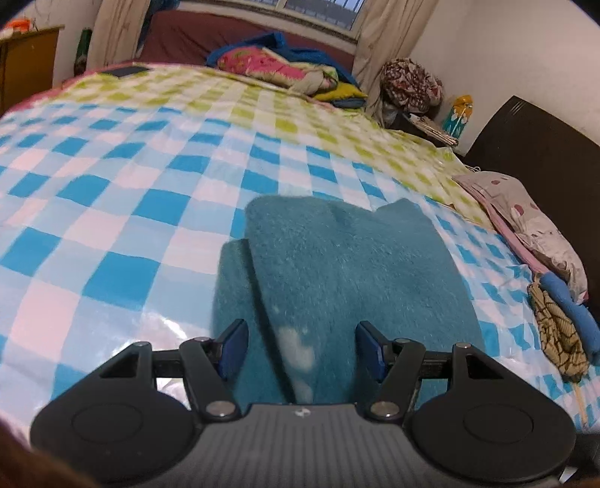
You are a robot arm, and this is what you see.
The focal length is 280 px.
I want to know how far the point at [346, 193] is from the camera.
A: 233 mm
B: 485 mm
Answer: B
From this vantage point, how far off is the checked bedsheet at pixel [113, 195]?
A: 456 mm
B: 789 mm
C: 1363 mm
D: 264 mm
Answer: D
What's the straight distance from the point at [500, 70] over to the checked bedsheet at pixel [113, 195]?
A: 2193 mm
B: 3877 mm
Answer: A
which of the point at [200, 213] and the point at [399, 190] does the camera see from farther away
A: the point at [200, 213]
B: the point at [399, 190]
Answer: B
The point at [347, 288] is how far from the camera?
A: 400 mm
B: 263 mm
C: 173 mm
Answer: C
How far does the point at [298, 83] lie from the point of view of this shot?
A: 1405 mm
B: 302 mm
C: 651 mm
Answer: A
Give me the range from the camera to the point at [500, 70].
A: 1193 mm
B: 776 mm
Answer: A
What distance separates the point at [347, 288] from the point at [346, 193]?
A: 75 mm
B: 161 mm
C: 344 mm
Answer: C
